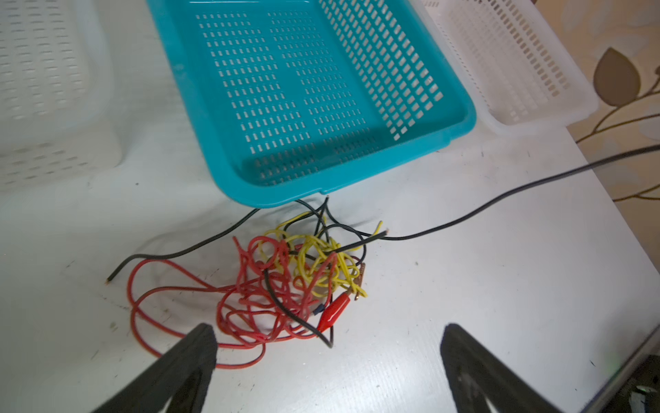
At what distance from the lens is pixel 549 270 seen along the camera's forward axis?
1.125ft

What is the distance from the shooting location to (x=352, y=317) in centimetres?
24.0

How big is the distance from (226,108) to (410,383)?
34.6cm

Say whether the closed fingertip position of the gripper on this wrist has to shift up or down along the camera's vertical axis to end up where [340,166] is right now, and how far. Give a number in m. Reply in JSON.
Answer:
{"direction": "up", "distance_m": 0.078}

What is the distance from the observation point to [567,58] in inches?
13.76

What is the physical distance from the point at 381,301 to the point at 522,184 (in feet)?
1.08

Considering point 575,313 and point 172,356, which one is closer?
point 172,356

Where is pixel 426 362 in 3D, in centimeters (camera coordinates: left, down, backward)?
(-10.5, 15.7, -24.7)

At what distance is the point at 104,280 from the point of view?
0.19m

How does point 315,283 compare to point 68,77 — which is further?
point 68,77

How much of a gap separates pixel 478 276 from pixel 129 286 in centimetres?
37.7

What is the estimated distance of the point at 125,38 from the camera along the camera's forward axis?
0.870 feet

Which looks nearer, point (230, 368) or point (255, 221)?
point (230, 368)

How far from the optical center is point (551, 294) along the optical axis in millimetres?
330

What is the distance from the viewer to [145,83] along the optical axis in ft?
0.84

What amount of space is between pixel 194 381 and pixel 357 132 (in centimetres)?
29.7

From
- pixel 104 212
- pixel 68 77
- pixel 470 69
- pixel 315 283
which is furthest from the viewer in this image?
pixel 470 69

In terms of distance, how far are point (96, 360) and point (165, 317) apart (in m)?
0.05

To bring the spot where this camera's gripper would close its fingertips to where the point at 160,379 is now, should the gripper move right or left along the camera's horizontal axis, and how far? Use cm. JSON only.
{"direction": "left", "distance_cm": 4.8}

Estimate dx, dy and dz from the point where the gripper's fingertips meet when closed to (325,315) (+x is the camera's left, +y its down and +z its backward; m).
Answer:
(0.003, 0.040, -0.111)

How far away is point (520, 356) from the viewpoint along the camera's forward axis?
283 mm

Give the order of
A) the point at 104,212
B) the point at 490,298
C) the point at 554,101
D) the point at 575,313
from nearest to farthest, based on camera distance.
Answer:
the point at 104,212
the point at 490,298
the point at 575,313
the point at 554,101

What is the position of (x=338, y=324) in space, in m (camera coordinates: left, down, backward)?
(-0.009, 0.113, -0.234)

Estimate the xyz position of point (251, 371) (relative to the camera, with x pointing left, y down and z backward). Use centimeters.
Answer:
(6.8, 13.5, -20.1)

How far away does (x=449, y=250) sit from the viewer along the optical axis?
0.992ft

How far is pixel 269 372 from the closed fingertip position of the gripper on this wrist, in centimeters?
15.0

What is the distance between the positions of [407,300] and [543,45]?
0.43 meters
